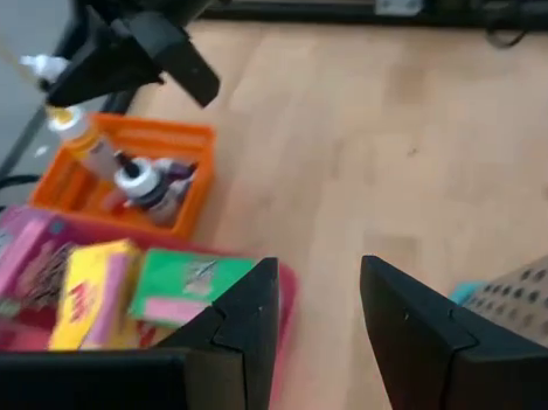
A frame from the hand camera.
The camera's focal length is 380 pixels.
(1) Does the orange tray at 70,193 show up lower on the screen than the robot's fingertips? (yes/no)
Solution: No
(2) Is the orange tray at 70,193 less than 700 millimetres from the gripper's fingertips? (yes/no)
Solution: Yes
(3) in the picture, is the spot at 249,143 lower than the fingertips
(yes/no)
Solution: No
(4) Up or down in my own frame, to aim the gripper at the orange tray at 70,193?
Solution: Down
